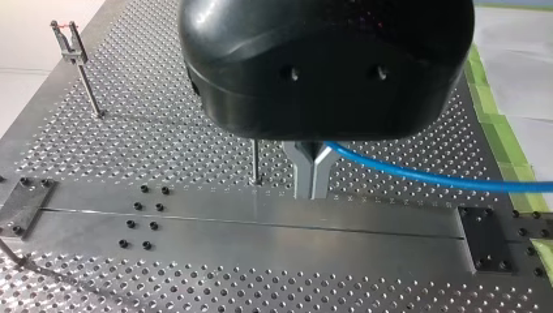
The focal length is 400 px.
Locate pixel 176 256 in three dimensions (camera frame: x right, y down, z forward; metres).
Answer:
(-0.131, 0.116, 0.505)

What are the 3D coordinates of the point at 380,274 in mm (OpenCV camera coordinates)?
(125, 136, 496)

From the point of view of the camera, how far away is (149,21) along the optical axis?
2.925 feet

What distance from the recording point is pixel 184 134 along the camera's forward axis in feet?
2.14

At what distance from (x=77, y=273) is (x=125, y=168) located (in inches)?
6.73

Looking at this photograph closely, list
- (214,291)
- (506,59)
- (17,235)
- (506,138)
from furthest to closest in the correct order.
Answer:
1. (506,59)
2. (506,138)
3. (17,235)
4. (214,291)

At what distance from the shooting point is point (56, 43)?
5.671ft

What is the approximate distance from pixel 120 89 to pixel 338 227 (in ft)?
1.55

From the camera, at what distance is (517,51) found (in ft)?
2.81

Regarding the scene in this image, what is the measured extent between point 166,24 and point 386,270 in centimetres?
70.8

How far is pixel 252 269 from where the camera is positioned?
1.631 feet

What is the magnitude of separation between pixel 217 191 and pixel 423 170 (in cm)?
31.8

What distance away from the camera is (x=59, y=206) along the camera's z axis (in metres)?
0.55

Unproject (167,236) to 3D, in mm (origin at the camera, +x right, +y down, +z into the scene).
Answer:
(-148, 94, 524)

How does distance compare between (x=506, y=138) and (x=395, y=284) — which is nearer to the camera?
(x=395, y=284)

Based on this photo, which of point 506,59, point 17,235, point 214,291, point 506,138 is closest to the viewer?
point 214,291

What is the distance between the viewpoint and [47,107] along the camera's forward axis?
2.257 feet

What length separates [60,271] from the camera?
0.49 m

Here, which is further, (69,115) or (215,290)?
(69,115)

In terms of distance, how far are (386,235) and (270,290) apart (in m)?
0.17

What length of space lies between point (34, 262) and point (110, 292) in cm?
11.1

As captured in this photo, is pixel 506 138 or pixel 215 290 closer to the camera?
pixel 215 290

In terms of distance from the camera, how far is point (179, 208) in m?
0.56
